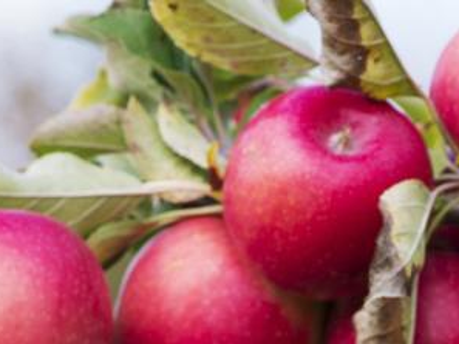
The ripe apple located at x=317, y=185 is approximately 2.8 in in width.
